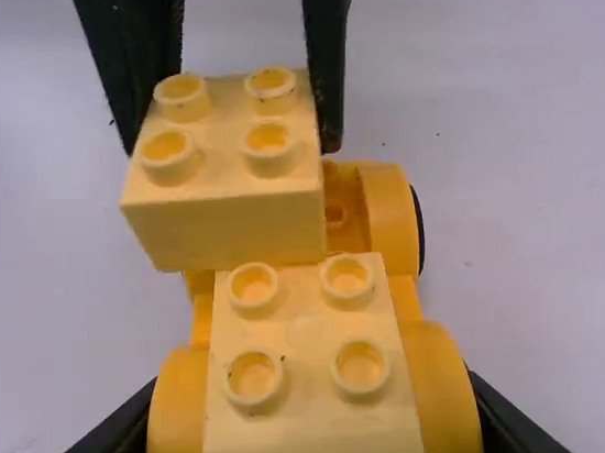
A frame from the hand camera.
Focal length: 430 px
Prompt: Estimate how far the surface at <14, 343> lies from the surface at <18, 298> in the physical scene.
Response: 1.6 cm

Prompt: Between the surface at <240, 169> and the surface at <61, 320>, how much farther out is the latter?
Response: 5.2 cm

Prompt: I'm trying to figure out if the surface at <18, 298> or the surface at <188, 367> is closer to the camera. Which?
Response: the surface at <188, 367>

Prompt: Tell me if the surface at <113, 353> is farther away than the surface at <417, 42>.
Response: no

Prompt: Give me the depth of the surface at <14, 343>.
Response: 12.1 cm

